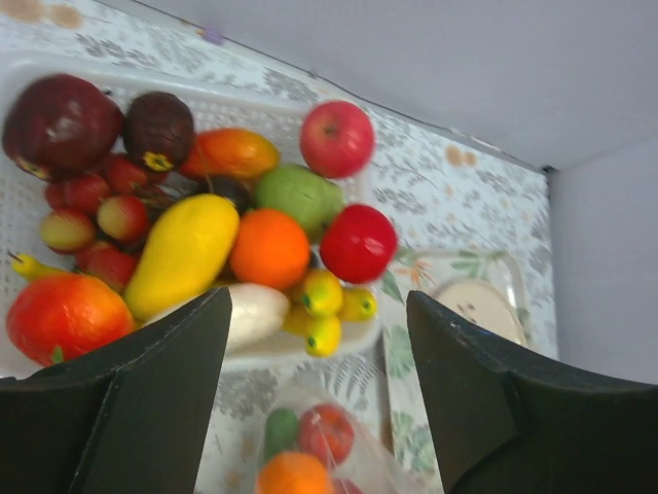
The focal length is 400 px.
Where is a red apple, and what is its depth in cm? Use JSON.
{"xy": [336, 139], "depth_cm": 39.0}
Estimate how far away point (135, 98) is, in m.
0.349
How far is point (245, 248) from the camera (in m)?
0.349
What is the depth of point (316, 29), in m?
0.518
